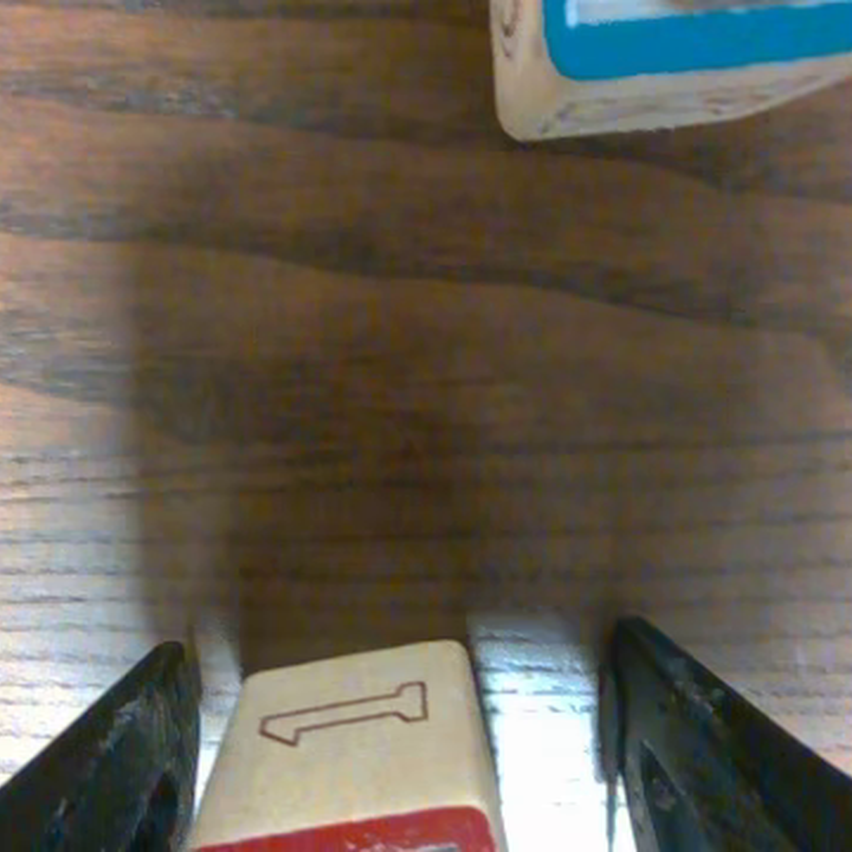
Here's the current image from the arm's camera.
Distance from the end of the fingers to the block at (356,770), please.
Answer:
17 millimetres
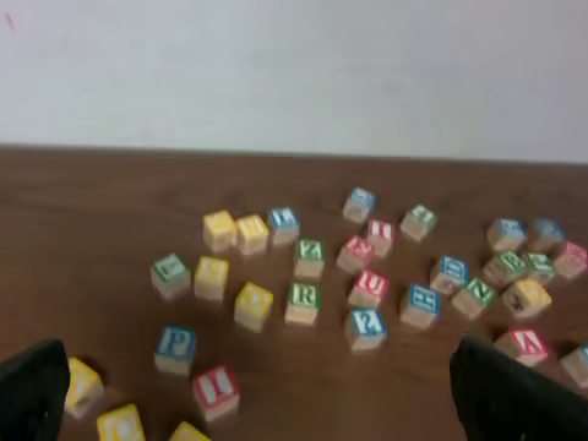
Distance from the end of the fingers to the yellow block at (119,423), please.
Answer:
260 millimetres
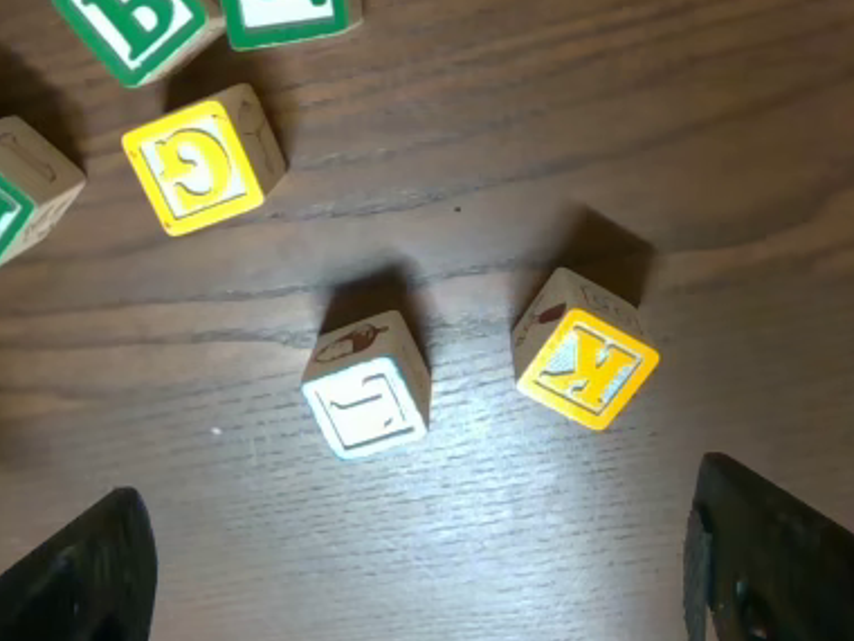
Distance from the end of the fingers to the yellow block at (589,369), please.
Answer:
122 millimetres
